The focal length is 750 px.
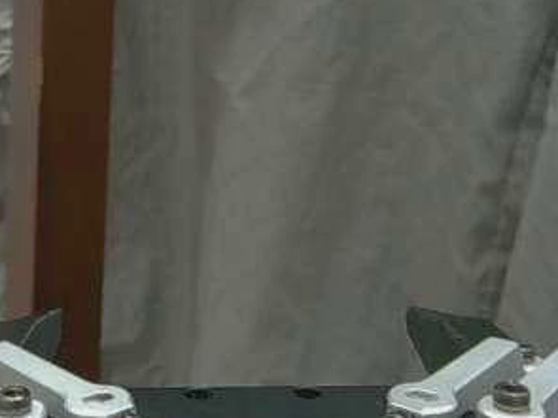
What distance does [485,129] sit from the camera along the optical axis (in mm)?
254

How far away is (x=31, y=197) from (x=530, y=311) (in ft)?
0.65

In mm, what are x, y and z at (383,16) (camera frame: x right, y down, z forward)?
(36, -67, 261)

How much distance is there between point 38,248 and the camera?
31.1 cm

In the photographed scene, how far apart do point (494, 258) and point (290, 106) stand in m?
0.09

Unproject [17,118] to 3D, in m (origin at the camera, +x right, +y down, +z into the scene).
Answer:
(-0.115, -0.040, 0.316)

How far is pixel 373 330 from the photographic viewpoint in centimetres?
27.5

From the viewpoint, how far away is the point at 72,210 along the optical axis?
316 mm

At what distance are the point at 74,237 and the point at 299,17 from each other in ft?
0.44

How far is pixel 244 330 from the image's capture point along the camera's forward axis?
0.29 m

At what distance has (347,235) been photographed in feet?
0.90

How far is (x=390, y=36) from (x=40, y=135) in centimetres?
14.7

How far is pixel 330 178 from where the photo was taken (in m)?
0.27

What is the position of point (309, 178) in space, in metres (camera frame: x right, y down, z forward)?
(0.011, -0.011, 0.278)

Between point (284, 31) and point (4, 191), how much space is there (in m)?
0.24

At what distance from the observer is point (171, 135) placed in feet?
1.21

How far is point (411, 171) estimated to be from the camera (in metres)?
0.27

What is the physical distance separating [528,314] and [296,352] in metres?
0.09
